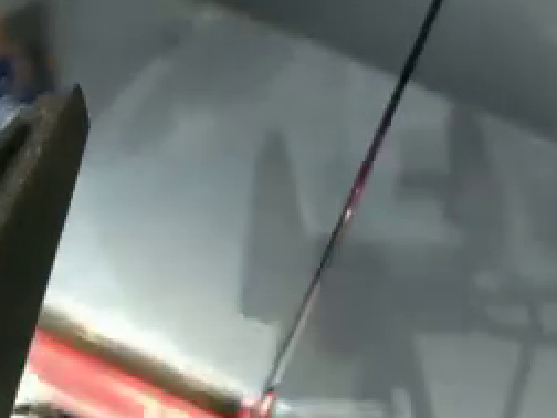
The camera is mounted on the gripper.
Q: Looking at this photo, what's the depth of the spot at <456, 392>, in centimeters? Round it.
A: 25 cm
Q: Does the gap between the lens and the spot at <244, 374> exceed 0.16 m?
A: yes
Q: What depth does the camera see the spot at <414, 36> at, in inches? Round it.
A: 11 in
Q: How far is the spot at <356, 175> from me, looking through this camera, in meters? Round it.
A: 0.26 m
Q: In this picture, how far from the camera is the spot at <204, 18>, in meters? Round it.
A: 0.28 m
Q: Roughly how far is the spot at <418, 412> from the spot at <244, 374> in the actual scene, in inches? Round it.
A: 2 in
